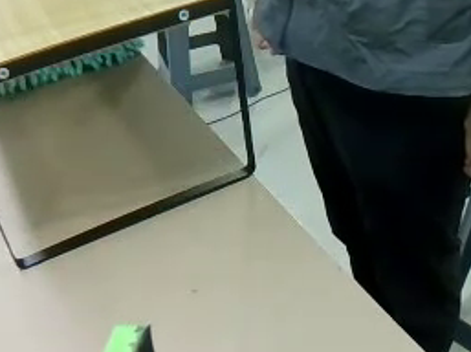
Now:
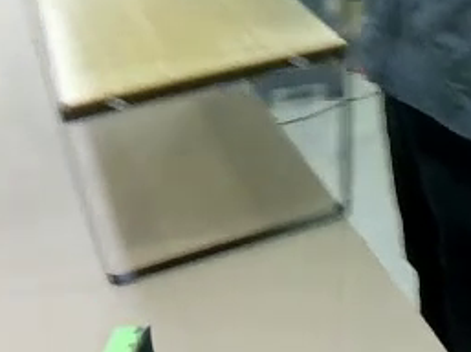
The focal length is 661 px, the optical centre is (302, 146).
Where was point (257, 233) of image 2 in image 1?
[165, 201]
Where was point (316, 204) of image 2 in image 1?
[225, 169]
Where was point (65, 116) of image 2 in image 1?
out of view
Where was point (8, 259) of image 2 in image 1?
out of view
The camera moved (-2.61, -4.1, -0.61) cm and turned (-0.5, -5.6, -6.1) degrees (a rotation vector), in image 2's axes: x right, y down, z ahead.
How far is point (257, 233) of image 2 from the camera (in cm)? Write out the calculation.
Match in image 1: (165, 201)
Lens distortion: small
Corrected for the turn = (165, 201) rotated by (0.5, 5.6, 6.1) degrees = (227, 183)
Parallax in y = 183 − 233 = -50 px
Pixels from centre = 183 − 146 = 37 px
Depth = (focal length × move down − pixels from centre × move ahead) ÷ parallax = (661 × (-4.1) − 37 × (-0.61)) ÷ (-50) = (-2710.1 − (-22.57)) ÷ (-50) = -2687.53 ÷ (-50) = 53.8 cm
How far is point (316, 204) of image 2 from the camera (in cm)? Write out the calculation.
Match in image 1: (225, 169)
Lens distortion: small
Corrected for the turn = (225, 169) rotated by (0.5, 5.6, 6.1) degrees = (288, 158)
Parallax in y = 158 − 204 = -46 px
Pixels from centre = 158 − 146 = 12 px
Depth = (focal length × move down − pixels from centre × move ahead) ÷ parallax = (661 × (-4.1) − 12 × (-0.61)) ÷ (-46) = (-2710.1 − (-7.32)) ÷ (-46) = -2702.78 ÷ (-46) = 58.8 cm
